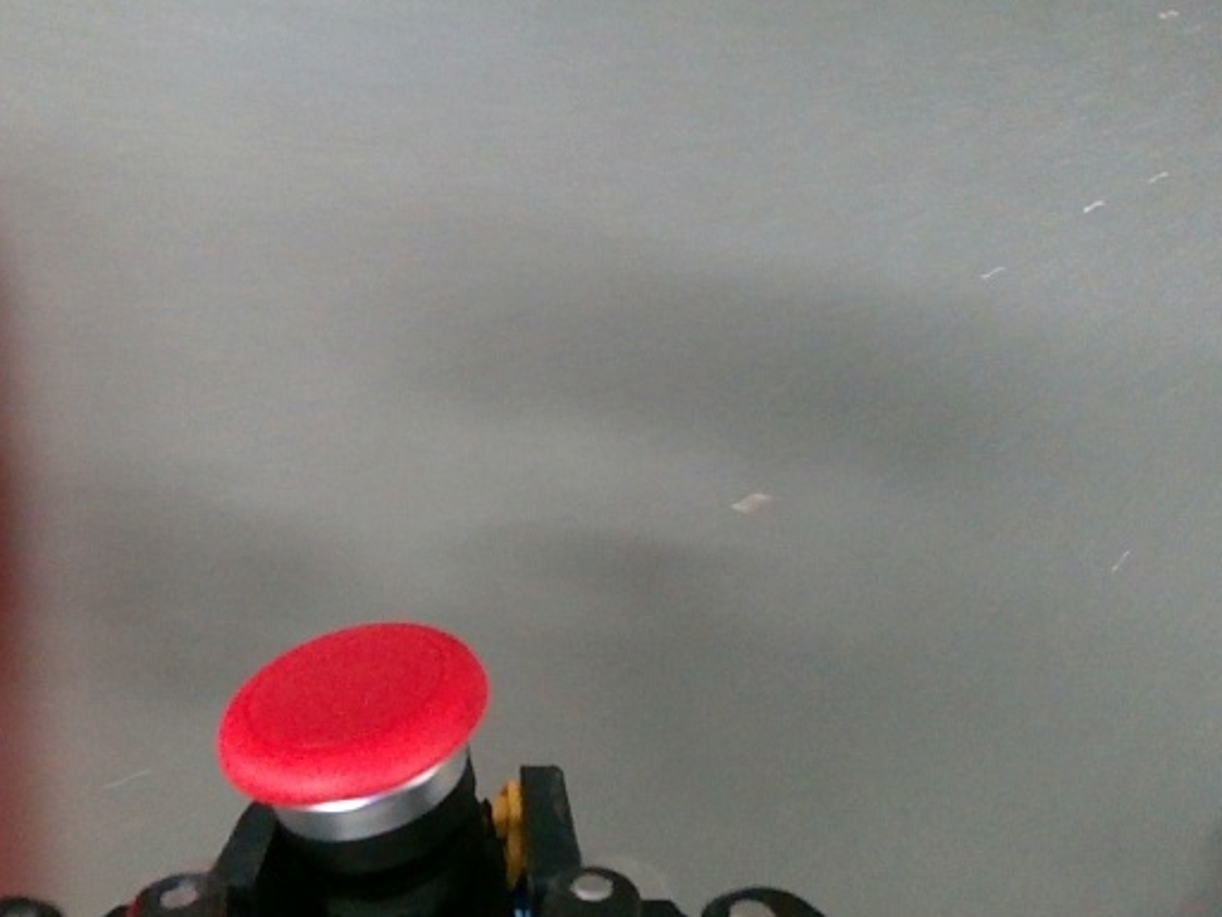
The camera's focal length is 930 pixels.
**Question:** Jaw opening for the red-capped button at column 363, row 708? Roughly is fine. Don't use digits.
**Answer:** Four centimetres

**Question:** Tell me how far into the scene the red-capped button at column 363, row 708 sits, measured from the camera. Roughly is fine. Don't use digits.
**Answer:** Thirteen centimetres

